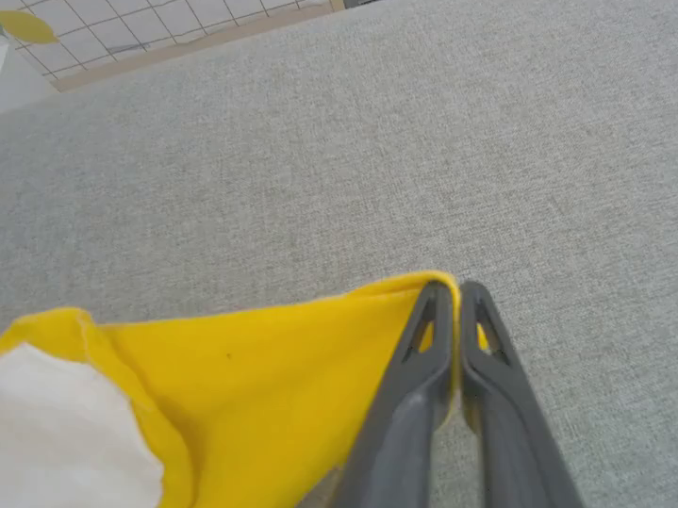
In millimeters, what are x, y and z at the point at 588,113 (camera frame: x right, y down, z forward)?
(102, -58, 176)

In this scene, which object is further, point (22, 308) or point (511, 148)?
point (22, 308)

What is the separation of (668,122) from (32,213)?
0.268m

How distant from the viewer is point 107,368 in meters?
0.151

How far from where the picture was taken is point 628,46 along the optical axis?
189 millimetres

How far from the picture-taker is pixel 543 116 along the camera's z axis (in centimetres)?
18.0

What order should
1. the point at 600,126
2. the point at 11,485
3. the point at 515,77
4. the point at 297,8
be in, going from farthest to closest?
the point at 297,8 > the point at 515,77 > the point at 600,126 > the point at 11,485

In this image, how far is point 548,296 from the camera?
145mm

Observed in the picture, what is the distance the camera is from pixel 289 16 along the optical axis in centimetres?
74.3

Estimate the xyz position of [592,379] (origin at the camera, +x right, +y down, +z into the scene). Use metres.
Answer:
(0.076, 0.038, 0.130)

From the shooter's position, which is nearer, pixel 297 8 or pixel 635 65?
pixel 635 65

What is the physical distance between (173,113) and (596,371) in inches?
8.47

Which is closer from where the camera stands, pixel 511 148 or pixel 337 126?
pixel 511 148

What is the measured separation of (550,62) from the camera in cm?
19.5

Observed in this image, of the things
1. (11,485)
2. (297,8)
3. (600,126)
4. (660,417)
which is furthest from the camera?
(297,8)

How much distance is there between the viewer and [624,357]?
0.130 m

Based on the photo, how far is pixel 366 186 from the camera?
0.183 meters

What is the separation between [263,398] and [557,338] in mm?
91

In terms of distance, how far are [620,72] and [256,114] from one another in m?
0.163

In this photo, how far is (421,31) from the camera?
22.8 centimetres

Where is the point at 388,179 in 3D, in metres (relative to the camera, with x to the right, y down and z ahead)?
(0.020, -0.029, 0.183)

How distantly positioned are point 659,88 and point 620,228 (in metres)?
0.076
